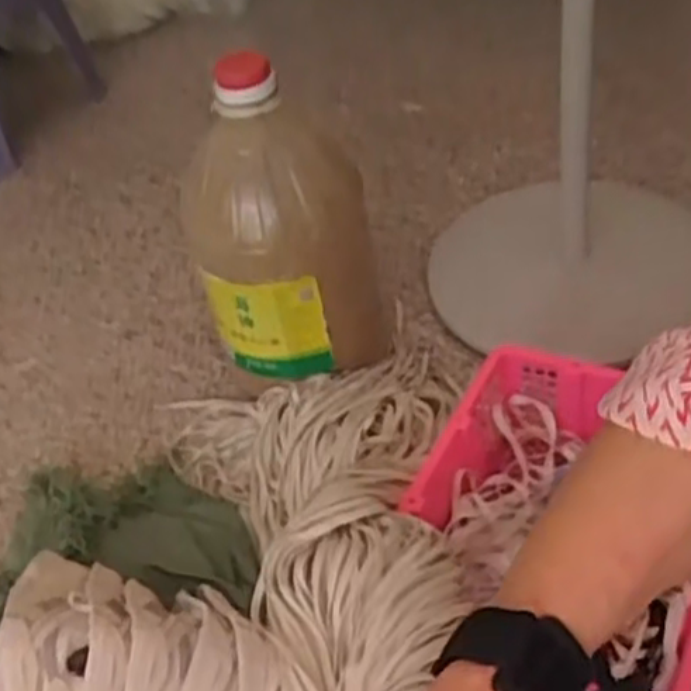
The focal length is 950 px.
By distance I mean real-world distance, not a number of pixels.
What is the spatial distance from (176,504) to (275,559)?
0.899 ft

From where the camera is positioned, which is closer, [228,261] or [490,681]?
[490,681]

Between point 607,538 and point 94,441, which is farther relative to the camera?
point 94,441

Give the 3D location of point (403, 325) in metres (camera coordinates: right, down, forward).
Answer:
(0.087, -0.029, 1.432)

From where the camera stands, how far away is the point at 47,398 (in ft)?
4.154

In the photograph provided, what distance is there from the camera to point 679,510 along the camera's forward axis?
1.180 feet

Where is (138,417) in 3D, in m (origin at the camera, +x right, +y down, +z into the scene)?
(-0.272, 0.095, 1.254)

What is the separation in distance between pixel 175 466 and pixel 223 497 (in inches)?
3.46

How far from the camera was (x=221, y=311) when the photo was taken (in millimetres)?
1116

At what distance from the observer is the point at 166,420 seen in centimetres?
124.7

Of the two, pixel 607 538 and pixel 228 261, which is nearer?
pixel 607 538

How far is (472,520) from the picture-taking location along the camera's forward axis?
104.3cm

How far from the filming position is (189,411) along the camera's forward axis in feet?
4.104

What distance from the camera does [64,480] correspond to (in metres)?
1.095

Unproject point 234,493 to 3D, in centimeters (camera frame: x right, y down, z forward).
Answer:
(-13.3, 17.6, 113.0)

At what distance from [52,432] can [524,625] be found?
3.275ft

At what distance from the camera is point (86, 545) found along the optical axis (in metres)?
1.060

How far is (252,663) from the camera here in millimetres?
823

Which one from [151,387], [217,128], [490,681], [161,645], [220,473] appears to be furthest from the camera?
[151,387]

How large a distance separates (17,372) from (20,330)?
0.090m

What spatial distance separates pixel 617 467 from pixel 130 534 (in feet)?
2.638

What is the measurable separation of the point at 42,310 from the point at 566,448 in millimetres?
773

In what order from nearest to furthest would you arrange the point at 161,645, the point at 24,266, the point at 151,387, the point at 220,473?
the point at 161,645
the point at 220,473
the point at 151,387
the point at 24,266
